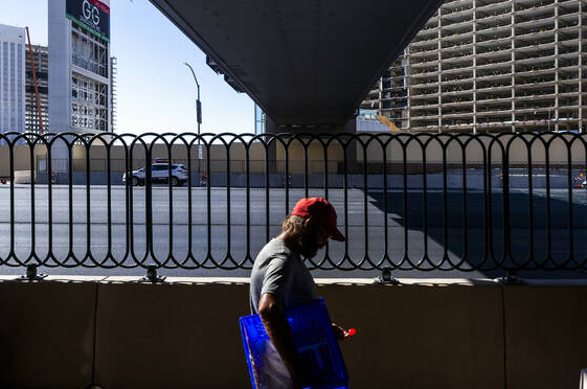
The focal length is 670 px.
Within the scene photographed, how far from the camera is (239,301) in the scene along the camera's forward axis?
5940mm

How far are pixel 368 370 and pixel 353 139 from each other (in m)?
2.07

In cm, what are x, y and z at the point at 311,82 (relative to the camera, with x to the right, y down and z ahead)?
(71, -478, 2809)

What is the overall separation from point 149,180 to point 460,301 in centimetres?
298

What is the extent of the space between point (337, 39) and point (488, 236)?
45.4 feet

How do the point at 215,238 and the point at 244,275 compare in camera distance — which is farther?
the point at 215,238

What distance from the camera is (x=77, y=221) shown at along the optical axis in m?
17.2

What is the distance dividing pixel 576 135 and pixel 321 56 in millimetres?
15828

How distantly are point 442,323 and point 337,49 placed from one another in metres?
15.2

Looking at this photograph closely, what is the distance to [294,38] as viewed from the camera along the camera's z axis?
60.1ft

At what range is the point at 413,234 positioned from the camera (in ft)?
54.6

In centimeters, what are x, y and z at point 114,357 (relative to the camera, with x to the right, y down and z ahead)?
(-161, 145, 594)

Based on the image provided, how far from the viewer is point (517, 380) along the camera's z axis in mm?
5885

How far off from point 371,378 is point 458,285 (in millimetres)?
1097

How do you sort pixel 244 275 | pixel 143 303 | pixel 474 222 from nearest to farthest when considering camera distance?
1. pixel 143 303
2. pixel 244 275
3. pixel 474 222

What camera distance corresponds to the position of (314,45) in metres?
19.4

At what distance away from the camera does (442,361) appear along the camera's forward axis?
591 cm

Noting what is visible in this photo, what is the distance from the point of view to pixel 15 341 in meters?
5.97

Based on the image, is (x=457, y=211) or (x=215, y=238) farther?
(x=457, y=211)

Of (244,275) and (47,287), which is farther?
(244,275)

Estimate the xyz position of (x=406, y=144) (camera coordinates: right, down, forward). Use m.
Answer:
(0.97, -0.44, 5.82)

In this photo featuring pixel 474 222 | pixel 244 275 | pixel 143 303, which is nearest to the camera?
pixel 143 303

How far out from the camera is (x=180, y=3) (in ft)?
47.0
